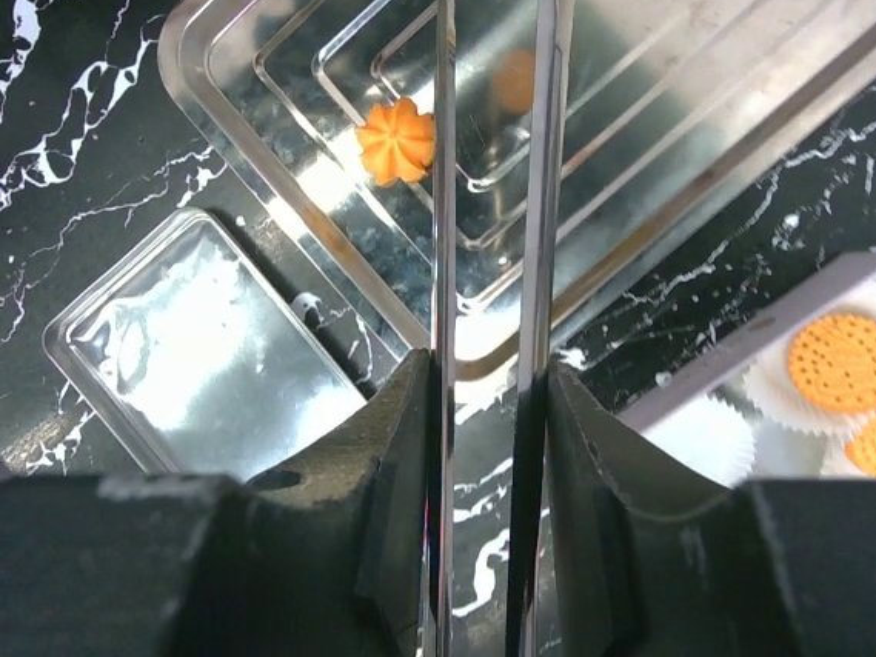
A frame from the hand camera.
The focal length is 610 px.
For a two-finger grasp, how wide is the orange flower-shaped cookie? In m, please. 0.038 metres
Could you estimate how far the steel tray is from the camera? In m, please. 0.305 metres
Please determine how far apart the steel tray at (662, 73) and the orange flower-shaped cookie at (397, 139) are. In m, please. 0.138 metres
